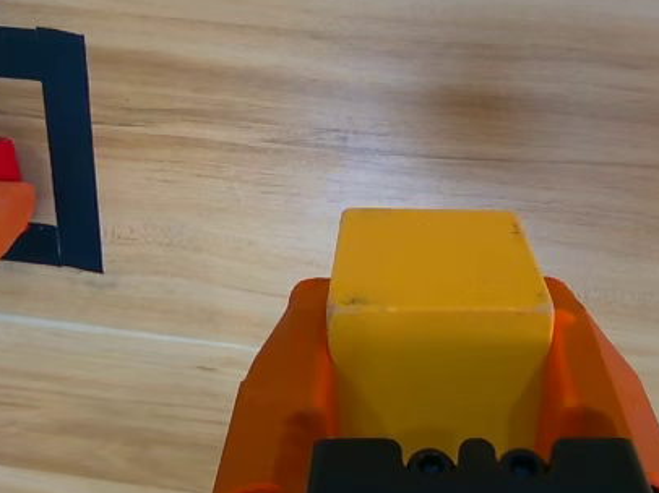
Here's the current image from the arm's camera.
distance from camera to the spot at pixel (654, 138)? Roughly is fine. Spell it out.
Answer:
Twenty-three centimetres
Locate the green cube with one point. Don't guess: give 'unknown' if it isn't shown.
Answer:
unknown
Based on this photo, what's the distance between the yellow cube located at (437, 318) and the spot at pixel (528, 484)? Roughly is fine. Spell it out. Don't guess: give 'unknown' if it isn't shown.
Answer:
Four centimetres
